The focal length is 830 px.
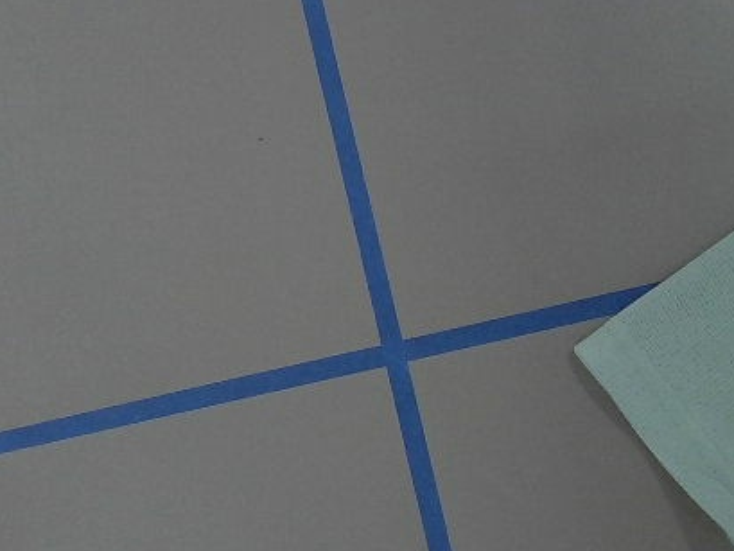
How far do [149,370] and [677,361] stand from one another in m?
0.24

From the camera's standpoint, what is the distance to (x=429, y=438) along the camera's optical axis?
0.38 m

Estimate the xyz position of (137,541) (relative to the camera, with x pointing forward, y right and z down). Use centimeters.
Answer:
(37.9, -10.4, 12.1)

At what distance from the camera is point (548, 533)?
37.5 centimetres

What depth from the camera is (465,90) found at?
39.5cm

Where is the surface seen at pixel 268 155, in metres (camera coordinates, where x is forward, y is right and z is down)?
(0.394, -0.047, -0.057)

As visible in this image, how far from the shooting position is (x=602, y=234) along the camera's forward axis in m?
0.39

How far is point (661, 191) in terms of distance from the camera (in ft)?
1.27

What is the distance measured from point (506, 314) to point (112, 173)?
0.20 m

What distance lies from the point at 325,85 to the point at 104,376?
17.2cm

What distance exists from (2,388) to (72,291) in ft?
0.18

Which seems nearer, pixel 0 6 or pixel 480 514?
pixel 480 514

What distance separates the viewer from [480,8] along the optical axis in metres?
0.40

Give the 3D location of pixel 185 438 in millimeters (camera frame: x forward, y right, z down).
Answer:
(383, -83, 75)

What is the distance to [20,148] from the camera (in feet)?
1.30

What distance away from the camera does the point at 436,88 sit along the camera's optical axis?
395 mm

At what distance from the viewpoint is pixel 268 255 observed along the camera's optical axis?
0.39 metres

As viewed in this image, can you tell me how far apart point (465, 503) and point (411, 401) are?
5.1cm

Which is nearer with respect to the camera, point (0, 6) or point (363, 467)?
point (363, 467)

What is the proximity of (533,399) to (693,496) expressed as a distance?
0.08 metres
